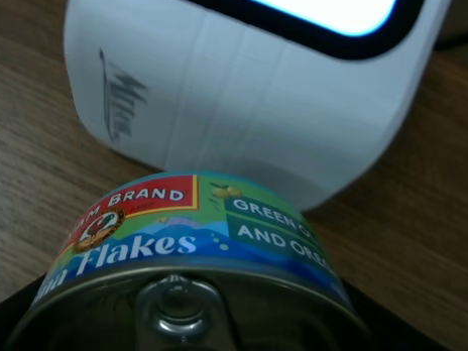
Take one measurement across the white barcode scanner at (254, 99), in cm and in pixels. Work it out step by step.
True size: about 9.9 cm
Edges: (74, 99), (413, 99)
Apparent size = 413 - 74 = 339 px
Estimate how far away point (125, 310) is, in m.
0.061
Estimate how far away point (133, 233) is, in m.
0.065
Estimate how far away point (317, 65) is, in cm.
7.8
